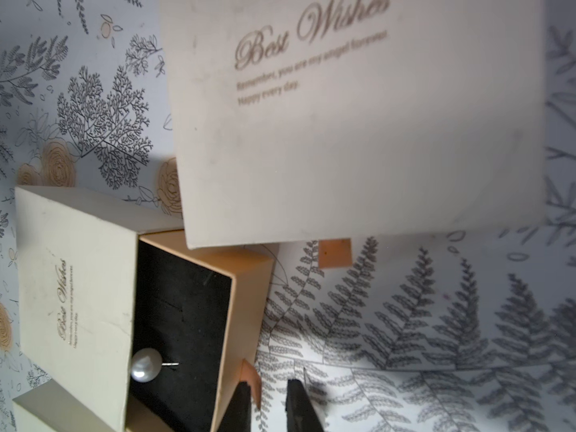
Input: The distance from the gripper fingertips to the small pearl-like bead is what?
Output: Measured from the fingertips, the small pearl-like bead is 6.0 cm away.
